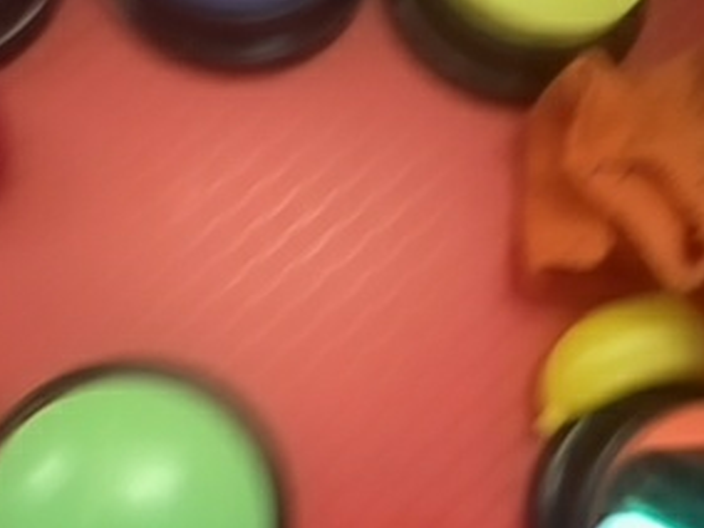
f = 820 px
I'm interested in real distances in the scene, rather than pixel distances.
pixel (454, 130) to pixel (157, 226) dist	99 mm
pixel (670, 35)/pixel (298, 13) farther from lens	pixel (670, 35)
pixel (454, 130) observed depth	265 mm
